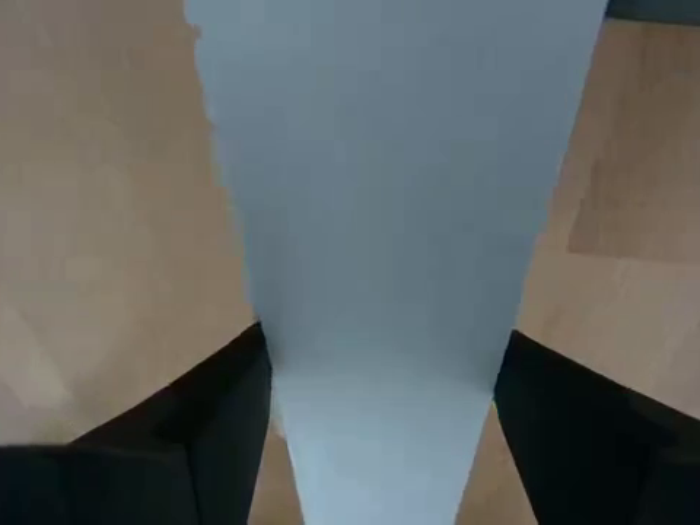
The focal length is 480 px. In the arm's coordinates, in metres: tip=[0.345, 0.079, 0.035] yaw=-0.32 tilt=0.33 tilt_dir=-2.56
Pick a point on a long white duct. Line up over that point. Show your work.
Long white duct: pixel (390, 102)
Where the gripper would land: (381, 344)
Gap right in the picture ≈ -0.001 m
Gap up in the picture ≈ 0.059 m
Picture right, in the arm's axes = (cos(yaw), sin(yaw)) = (cos(-0.32), sin(-0.32)) = (0.949, -0.315)
Picture up, in the arm's axes = (-sin(yaw), cos(yaw)) = (0.315, 0.949)
Move = gap right × picture right + gap up × picture up = -0.001 × (0.949, -0.315) + 0.059 × (0.315, 0.949) = (0.018, 0.056) m
Goal = tip + move = (0.345, 0.079) + (0.018, 0.056) = (0.363, 0.135) m
Distance to move = √(0.018² + 0.056²) = 0.059 m
Lined up before moving (within 0.02 m)? 0.059 ≥ 0.02, so no
